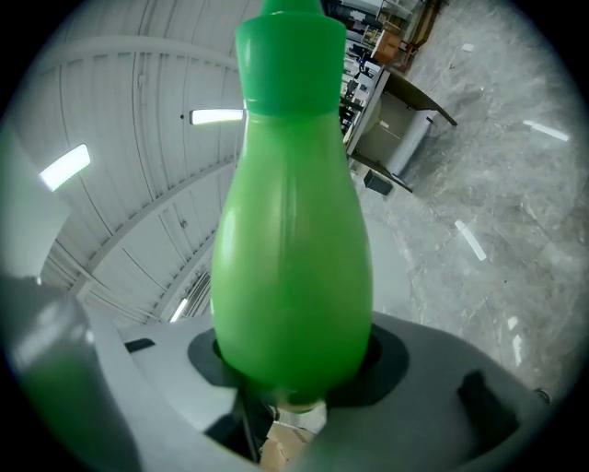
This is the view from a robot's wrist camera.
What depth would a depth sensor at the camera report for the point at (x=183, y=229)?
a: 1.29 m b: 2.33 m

b

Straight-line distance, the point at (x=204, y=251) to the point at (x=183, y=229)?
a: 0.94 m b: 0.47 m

a

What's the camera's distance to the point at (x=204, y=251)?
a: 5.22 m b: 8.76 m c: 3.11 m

c

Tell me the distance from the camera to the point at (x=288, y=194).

0.04 m

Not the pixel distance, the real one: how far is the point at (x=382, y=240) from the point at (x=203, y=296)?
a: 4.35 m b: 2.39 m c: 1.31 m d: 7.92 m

a

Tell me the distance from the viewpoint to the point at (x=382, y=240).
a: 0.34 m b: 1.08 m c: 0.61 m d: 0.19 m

b

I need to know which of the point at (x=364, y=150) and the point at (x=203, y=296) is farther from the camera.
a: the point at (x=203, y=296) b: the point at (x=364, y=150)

a

